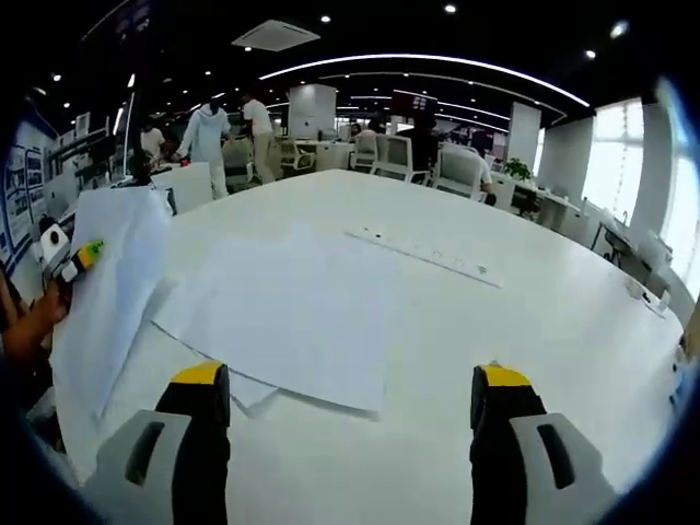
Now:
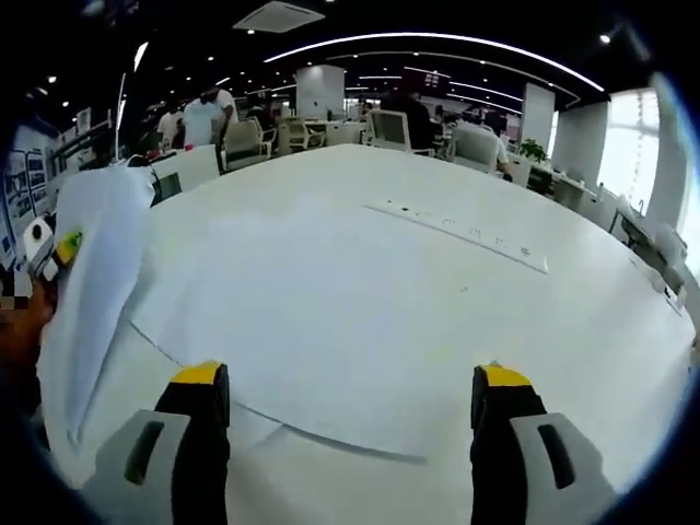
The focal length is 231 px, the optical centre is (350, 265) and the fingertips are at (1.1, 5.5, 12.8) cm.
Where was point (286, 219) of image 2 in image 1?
[283, 242]
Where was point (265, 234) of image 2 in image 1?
[267, 254]
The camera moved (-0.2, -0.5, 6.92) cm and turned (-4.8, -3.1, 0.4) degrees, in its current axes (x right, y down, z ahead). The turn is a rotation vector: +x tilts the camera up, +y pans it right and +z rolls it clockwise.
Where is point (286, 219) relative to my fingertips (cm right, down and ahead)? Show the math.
In image 1: (283, 242)
Lens distortion: small
Corrected for the turn = (283, 242) rotated by (4.8, 3.1, -0.4) degrees = (295, 223)
Disparity in x = 295 - 286 = 9 px, too small to triangulate
Depth ≈ 31.1 cm
Right of the camera ≈ -9.1 cm
Down from the camera ≈ -6.6 cm
From the fingertips = (right, down, depth) - fingertips = (-9.1, -6.6, 31.1) - (1.1, 5.5, 12.8) = (-10.2, -12.1, 18.3) cm
Between the fingers? no
